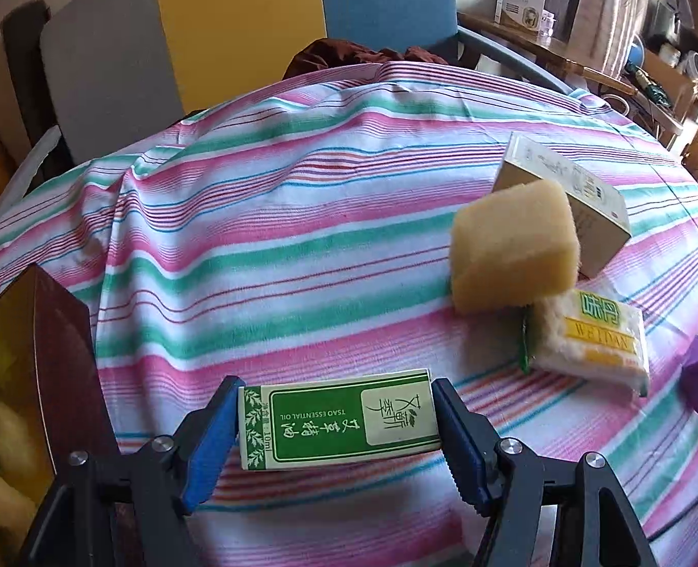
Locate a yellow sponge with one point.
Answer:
(511, 245)

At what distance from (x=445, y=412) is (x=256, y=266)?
0.415 feet

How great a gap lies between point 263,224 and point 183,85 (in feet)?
2.256

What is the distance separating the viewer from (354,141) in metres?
0.227

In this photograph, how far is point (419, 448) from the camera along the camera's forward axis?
0.089m

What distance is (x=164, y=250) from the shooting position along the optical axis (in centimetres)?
18.7

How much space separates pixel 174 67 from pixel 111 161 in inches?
20.15

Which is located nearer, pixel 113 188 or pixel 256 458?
pixel 256 458

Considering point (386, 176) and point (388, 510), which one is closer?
point (388, 510)

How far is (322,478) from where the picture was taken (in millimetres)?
113

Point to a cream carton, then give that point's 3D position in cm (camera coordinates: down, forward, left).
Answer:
(575, 196), at (-5.4, 14.8, -13.7)

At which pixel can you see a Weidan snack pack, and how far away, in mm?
(588,338), 129 mm

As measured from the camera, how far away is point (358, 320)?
0.156 meters

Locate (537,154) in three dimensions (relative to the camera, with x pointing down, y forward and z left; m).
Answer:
(-0.086, 0.167, -0.125)

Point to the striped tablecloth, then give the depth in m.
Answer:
[286, 224], 0.189 m

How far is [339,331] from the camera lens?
0.500 feet

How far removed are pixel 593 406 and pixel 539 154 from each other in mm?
159

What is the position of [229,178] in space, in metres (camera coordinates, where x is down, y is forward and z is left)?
(-0.081, 0.219, 0.090)

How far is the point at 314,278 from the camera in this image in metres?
0.169

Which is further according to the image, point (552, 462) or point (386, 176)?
point (386, 176)

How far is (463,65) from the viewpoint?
0.943m
